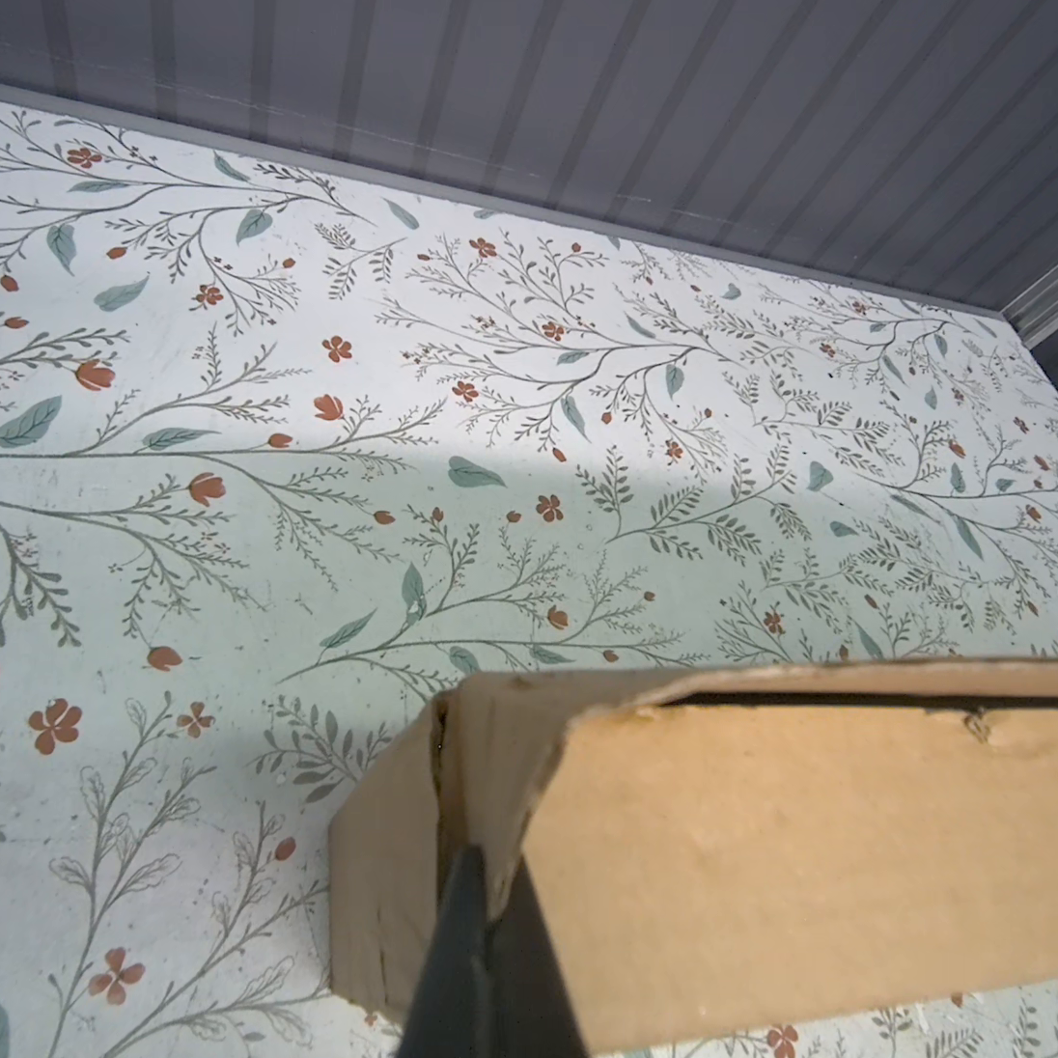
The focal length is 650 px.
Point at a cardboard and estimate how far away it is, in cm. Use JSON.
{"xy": [829, 840], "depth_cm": 12.1}
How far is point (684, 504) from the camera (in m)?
0.392
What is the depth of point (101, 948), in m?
0.205
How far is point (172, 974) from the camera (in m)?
0.208
